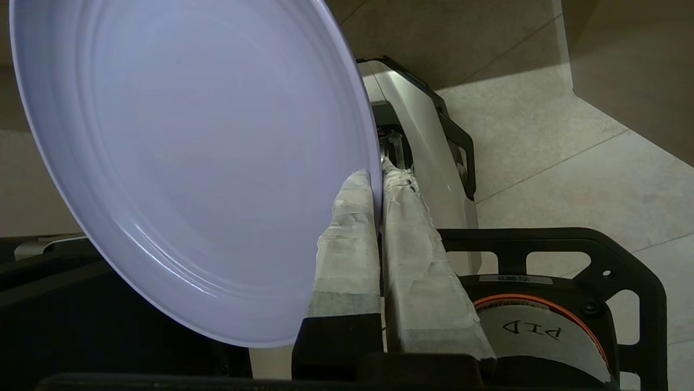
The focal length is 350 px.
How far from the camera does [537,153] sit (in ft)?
3.20

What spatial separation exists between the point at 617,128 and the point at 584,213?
24.8cm

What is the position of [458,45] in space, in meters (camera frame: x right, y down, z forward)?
(0.295, -0.407, 0.928)

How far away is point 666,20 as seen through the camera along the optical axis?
36.6 centimetres

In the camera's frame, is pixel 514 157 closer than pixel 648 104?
No

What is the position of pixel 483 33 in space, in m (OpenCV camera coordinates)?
(0.349, -0.425, 0.899)

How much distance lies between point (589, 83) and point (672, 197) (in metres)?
0.48

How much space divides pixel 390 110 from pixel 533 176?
50.0 centimetres

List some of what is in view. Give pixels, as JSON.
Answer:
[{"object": "dish", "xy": [184, 152]}]

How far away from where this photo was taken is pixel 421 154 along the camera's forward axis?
0.83 metres

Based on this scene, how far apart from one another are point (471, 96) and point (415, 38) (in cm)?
22.1

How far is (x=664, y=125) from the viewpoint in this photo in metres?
0.42

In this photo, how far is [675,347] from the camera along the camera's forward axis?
3.513 ft

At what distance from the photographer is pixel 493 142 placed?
1.00 meters

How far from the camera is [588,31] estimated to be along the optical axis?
2.076 feet

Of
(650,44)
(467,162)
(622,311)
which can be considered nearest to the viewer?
(650,44)

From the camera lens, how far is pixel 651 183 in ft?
3.01

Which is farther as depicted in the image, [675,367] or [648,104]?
[675,367]
